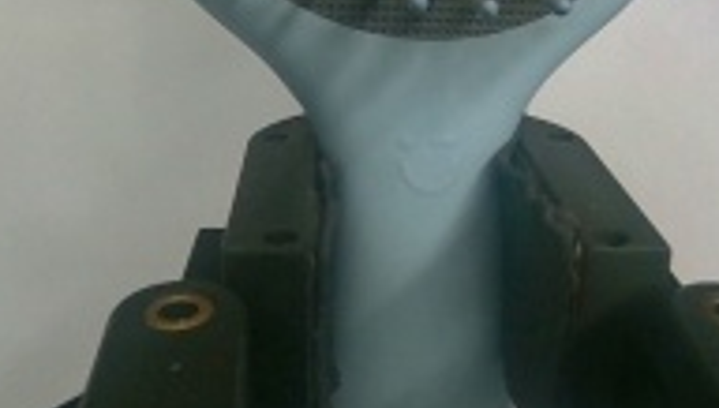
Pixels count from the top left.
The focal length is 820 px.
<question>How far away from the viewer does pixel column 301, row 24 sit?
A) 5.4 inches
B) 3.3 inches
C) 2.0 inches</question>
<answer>B) 3.3 inches</answer>
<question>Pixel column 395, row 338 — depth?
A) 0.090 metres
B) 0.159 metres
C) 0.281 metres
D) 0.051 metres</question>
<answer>A) 0.090 metres</answer>
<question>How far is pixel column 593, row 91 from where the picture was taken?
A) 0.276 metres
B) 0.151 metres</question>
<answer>A) 0.276 metres</answer>
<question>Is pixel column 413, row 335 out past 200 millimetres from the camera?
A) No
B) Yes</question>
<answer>A) No</answer>
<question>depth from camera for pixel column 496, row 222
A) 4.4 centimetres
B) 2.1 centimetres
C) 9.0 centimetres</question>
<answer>C) 9.0 centimetres</answer>
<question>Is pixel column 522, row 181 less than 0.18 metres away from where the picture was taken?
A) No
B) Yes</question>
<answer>B) Yes</answer>
